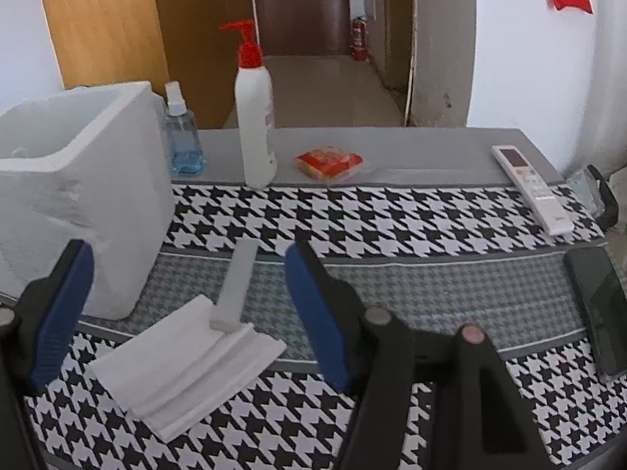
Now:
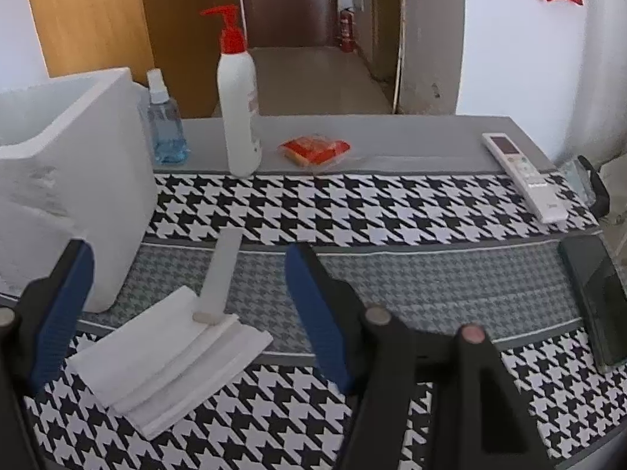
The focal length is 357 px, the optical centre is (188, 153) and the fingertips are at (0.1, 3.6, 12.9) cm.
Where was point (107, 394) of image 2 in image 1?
[126, 398]
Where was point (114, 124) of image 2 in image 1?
[136, 138]
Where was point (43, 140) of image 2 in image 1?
[69, 154]
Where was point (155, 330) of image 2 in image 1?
[172, 337]
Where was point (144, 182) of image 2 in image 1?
[162, 193]
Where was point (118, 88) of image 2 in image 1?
[139, 102]
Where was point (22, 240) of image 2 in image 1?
[44, 249]
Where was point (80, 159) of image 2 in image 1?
[105, 172]
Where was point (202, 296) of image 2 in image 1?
[219, 304]
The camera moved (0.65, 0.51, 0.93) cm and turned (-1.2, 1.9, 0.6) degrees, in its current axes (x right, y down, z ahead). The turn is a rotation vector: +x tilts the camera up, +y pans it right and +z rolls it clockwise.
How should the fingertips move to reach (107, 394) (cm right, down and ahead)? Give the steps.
In image 1: (126, 398)
Lens distortion: too large to triangulate
Estimated depth ~ 19.6 cm
Right of the camera ~ -5.5 cm
Down from the camera ~ 16.3 cm
Offset = (right, down, depth) - fingertips = (-5.5, 16.3, 19.6) - (0.1, 3.6, 12.9) = (-5.6, 12.7, 6.7) cm
If I closed now, would that point be between the fingertips? no
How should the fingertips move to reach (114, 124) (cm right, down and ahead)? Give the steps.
In image 1: (136, 138)
Lens distortion: small
Without the rotation = (136, 138) rotated by (1.2, -1.9, -0.6) degrees = (124, 131)
Disparity in x = 124 - 114 = 10 px
Pixels from centre = 124 - 188 = -64 px
Depth = (focal length * move right - pixels from centre * move ahead) / disparity = (357 * 0.65 - (-64) * 0.93) / 10 = (232.05 - (-59.52)) / 10 = 291.57 / 10 = 29.2 cm
Right of the camera = (x - centre x) * depth / focal length = (114 - 188) * 29.2 / 357 = -6.1 cm
Down from the camera = (y - centre y) * depth / focal length = (124 - 153) * 29.2 / 357 = -2.4 cm
Offset = (right, down, depth) - fingertips = (-6.1, -2.4, 29.2) - (0.1, 3.6, 12.9) = (-6.2, -6.0, 16.3) cm
If I closed now, would that point be between the fingertips? no
